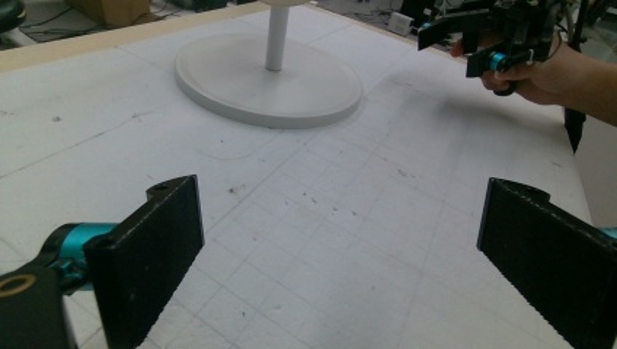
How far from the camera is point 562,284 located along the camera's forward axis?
0.224 feet

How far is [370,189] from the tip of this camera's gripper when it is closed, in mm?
145

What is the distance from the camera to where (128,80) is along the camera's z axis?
0.304 metres

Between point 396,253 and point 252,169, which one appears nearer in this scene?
point 396,253

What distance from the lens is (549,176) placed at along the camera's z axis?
1.055 ft

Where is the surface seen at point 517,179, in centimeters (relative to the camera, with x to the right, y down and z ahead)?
(20.3, 0.5, 30.6)

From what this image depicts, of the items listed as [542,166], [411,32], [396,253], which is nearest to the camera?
[396,253]

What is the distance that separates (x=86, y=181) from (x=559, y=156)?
45.9cm

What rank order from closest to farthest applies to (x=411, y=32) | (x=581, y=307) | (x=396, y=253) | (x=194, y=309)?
(x=581, y=307) < (x=194, y=309) < (x=396, y=253) < (x=411, y=32)

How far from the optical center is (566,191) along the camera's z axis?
0.306 metres

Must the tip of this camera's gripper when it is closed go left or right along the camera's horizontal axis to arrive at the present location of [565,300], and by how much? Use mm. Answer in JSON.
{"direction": "right", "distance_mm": 46}

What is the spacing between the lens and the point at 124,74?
310 millimetres

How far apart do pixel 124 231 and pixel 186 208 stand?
0.024 m

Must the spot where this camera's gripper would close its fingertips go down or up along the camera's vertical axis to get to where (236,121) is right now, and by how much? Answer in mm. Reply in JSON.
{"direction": "up", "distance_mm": 56}

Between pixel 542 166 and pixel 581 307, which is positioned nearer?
pixel 581 307

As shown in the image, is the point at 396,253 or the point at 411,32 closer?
the point at 396,253

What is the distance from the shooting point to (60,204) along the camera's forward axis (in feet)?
0.615

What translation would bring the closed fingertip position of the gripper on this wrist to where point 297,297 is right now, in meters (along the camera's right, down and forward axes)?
(-0.016, 0.060, 0.060)

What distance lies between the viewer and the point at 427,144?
0.322 m

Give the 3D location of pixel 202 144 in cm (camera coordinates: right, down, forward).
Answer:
(-8.5, -2.4, 25.5)

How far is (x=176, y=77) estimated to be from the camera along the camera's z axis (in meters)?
0.315

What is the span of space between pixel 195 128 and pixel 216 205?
90mm

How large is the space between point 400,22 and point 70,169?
300.5cm

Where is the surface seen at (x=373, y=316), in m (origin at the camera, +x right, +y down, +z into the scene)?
(0.036, 0.078, 0.174)

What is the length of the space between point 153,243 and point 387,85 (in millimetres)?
396

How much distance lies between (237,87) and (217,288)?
207 mm

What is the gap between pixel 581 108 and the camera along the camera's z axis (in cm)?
37.9
